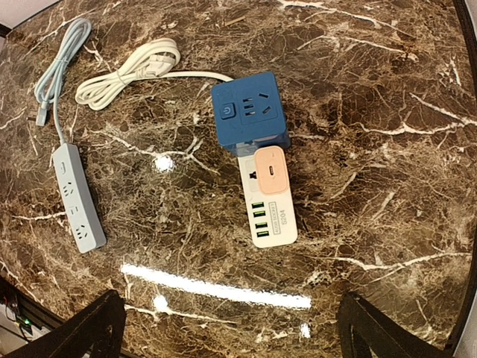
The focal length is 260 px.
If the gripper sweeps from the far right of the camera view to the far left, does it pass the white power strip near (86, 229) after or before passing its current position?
After.
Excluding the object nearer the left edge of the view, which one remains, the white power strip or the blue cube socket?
The blue cube socket.
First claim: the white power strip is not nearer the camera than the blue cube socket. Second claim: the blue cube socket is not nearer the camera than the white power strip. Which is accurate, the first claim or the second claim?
The first claim.
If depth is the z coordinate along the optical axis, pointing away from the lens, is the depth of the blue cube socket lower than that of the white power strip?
Yes.
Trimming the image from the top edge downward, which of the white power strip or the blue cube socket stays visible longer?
The white power strip.
